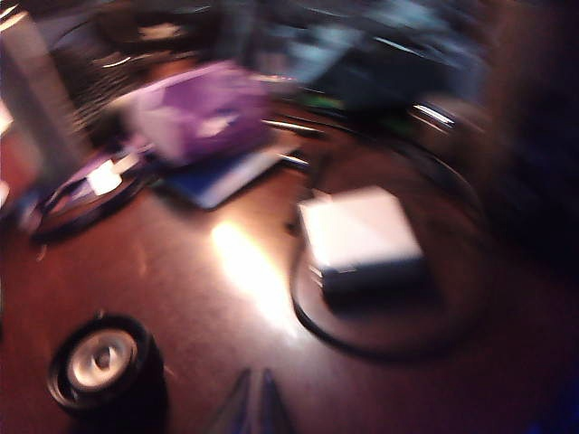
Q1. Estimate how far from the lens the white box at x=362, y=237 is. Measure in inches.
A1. 12.8 in

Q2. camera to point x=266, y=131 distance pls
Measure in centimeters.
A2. 50.5 cm

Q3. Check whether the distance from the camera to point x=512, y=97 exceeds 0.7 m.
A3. Nope

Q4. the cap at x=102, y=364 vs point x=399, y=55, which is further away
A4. Point x=399, y=55

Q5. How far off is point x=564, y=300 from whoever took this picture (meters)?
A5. 0.294 m

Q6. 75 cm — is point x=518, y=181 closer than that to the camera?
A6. Yep

